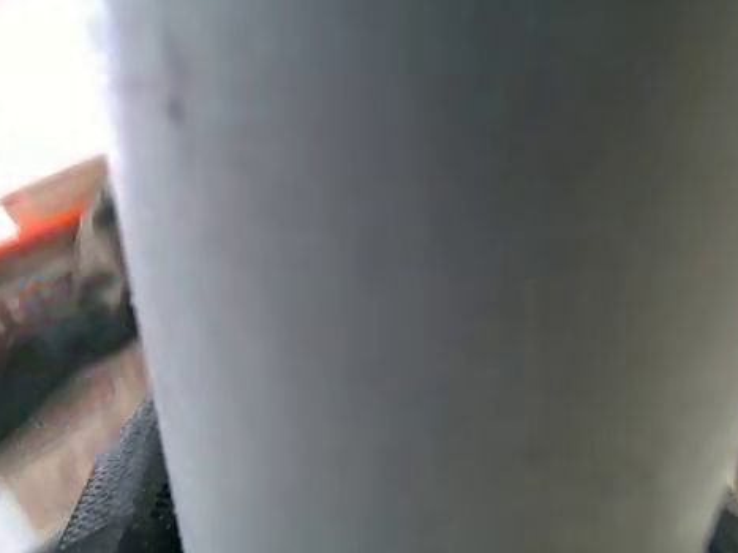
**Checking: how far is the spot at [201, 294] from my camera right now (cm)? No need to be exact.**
~5 cm

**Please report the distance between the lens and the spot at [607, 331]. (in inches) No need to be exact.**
~2 in

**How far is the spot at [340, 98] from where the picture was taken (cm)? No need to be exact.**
~4 cm

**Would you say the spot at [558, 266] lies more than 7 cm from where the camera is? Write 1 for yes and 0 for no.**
0

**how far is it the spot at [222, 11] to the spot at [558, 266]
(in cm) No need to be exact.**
~3 cm

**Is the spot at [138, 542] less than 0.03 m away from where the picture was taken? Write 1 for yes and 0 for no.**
0

